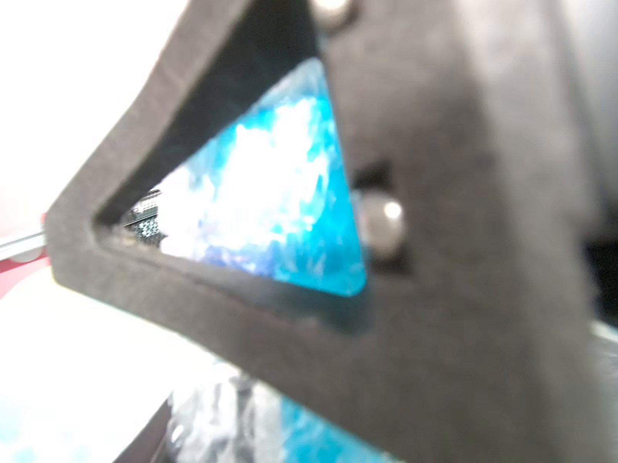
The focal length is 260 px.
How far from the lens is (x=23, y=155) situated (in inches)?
14.34

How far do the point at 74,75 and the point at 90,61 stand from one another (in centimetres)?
3.2

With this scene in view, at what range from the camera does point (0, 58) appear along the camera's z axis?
33.8cm

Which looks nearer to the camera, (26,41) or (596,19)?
(596,19)

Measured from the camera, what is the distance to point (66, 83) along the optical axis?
38.3cm

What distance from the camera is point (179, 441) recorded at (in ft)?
0.201

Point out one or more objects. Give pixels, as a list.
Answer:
- bright-blue wine bottle (281, 191)

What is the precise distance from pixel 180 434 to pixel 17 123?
54.2cm

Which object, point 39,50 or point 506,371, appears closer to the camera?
point 506,371

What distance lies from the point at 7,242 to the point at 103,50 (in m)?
0.316

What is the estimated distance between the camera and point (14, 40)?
0.345m

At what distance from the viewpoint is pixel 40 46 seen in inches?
14.18

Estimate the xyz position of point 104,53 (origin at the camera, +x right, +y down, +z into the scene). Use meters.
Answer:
(-0.341, -0.277, 0.401)

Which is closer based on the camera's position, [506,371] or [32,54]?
[506,371]

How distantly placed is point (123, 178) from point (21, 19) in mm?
553

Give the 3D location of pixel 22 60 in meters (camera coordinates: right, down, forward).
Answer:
(-0.425, -0.238, 0.351)

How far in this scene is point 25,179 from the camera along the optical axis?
1.205 ft

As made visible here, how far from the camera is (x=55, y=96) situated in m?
0.378
